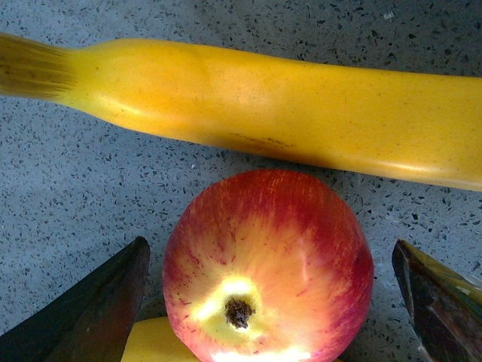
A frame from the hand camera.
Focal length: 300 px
Query: Measure how far the banana @ column 397, row 124 is from the gripper's fingertips. Report lengths in millimeters.
Result: 60 millimetres
